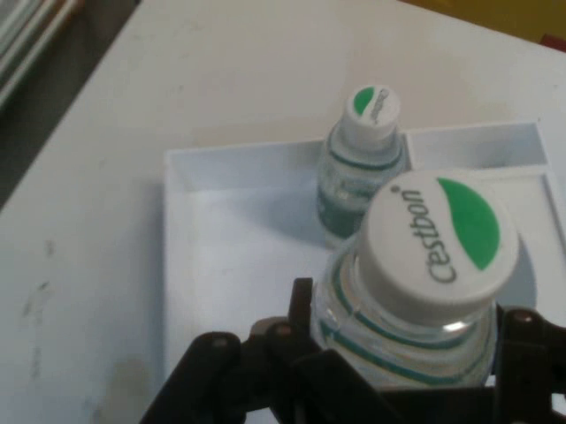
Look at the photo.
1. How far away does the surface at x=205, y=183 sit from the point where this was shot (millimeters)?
About 489 mm.
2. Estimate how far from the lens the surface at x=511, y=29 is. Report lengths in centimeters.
About 58.7 cm.
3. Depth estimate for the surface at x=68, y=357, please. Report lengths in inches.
About 17.9 in.
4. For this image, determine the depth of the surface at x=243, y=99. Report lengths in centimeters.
About 54.2 cm.
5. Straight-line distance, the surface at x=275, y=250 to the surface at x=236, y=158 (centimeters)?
About 9.1 cm.
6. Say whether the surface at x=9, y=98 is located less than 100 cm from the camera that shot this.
Yes.
